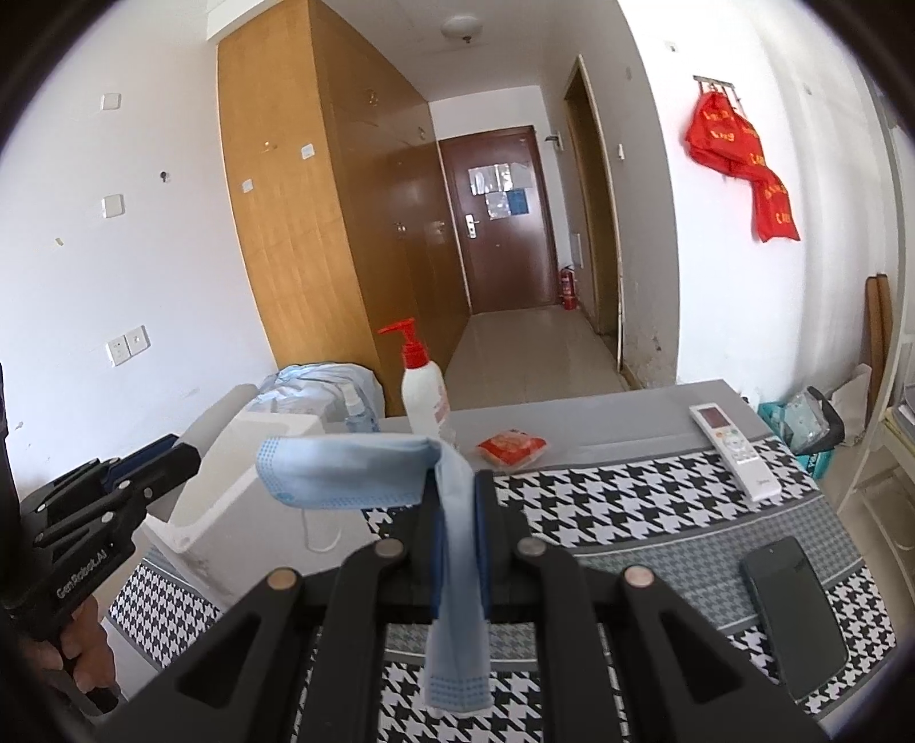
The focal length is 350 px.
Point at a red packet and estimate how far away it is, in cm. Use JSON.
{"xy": [512, 446], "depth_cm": 42.4}
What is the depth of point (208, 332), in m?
1.193
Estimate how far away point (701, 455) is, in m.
0.356
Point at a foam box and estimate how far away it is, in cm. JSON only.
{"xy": [252, 486], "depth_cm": 21.5}
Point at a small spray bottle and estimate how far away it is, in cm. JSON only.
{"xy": [355, 409], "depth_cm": 44.2}
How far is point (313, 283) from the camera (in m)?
1.406
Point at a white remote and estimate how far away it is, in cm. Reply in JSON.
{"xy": [732, 452], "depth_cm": 31.6}
